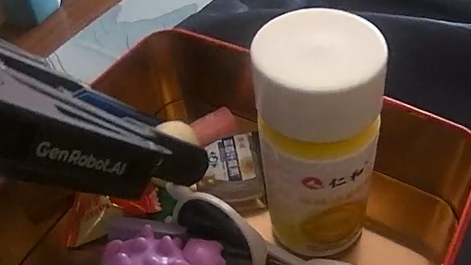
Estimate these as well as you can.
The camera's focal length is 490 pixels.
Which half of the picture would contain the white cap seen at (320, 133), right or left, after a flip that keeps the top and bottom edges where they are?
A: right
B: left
B
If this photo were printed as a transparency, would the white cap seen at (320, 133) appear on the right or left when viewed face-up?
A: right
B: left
A
